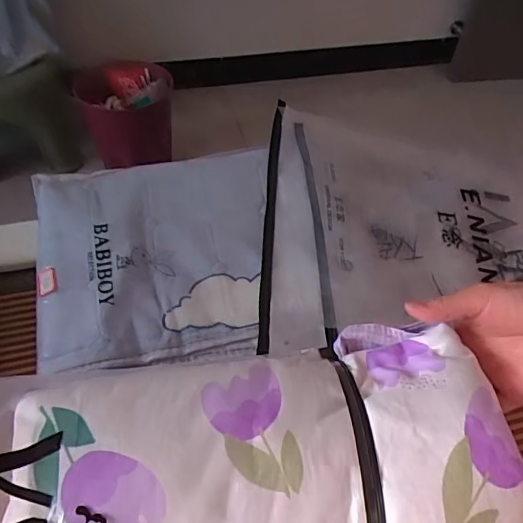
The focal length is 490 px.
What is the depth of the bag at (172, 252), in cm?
51.6
